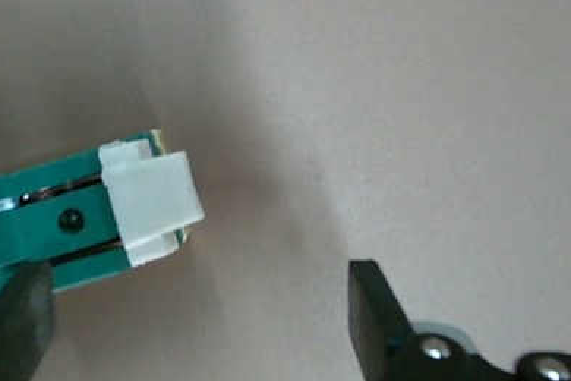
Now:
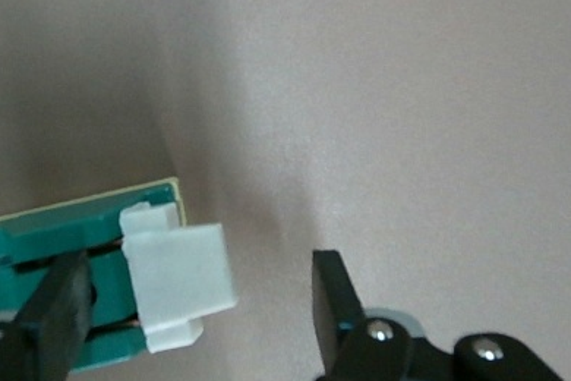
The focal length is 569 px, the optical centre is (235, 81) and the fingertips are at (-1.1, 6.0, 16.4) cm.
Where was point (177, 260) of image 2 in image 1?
[149, 184]
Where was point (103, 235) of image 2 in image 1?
[86, 168]
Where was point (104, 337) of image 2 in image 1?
[92, 256]
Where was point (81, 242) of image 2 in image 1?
[67, 175]
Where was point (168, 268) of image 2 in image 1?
[142, 192]
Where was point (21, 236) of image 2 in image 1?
[18, 175]
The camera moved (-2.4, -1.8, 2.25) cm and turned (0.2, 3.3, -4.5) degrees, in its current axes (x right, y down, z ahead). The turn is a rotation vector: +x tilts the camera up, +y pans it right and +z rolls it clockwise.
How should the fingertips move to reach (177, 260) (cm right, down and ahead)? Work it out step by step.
Same point in image 1: (149, 184)
Lens distortion: small
With the camera's turn undone = (149, 184) rotated by (-0.2, -3.3, 4.5) degrees = (107, 179)
Shift in y = 179 - 260 = -81 px
Pixels from centre = 179 - 81 = 98 px
Depth = (focal length · move down - pixels from centre · move ahead) / shift = (569 · (-1.8) - 98 · 2.25) / (-81) = (-1024.2 - 220.5) / (-81) = -1244.7 / (-81) = 15.4 cm
Right of the camera = (x - centre x) · depth / focal length = (177 - 235) · 15.4 / 569 = -1.6 cm
Down from the camera = (y - centre y) · depth / focal length = (260 - 81) · 15.4 / 569 = 4.8 cm
Offset = (right, down, depth) - fingertips = (-1.6, 4.8, 15.4) - (-1.1, 6.0, 16.4) = (-0.5, -1.2, -1.0) cm
Between the fingers? maybe
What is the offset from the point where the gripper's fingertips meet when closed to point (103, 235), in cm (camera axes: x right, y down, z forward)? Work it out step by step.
Same point in image 1: (86, 168)
Lens distortion: small
With the camera's turn undone = (86, 168) rotated by (-0.2, -3.3, 4.5) degrees = (44, 158)
Shift in y = 158 - 235 = -77 px
Pixels from centre = 158 - 81 = 77 px
Depth = (focal length · move down - pixels from centre · move ahead) / shift = (569 · (-1.8) - 77 · 2.25) / (-77) = (-1024.2 - 173.25) / (-77) = -1197.45 / (-77) = 15.6 cm
Right of the camera = (x - centre x) · depth / focal length = (103 - 235) · 15.6 / 569 = -3.6 cm
Down from the camera = (y - centre y) · depth / focal length = (235 - 81) · 15.6 / 569 = 4.2 cm
Offset = (right, down, depth) - fingertips = (-3.6, 4.2, 15.6) - (-1.1, 6.0, 16.4) = (-2.5, -1.8, -0.8) cm
Between the fingers? no
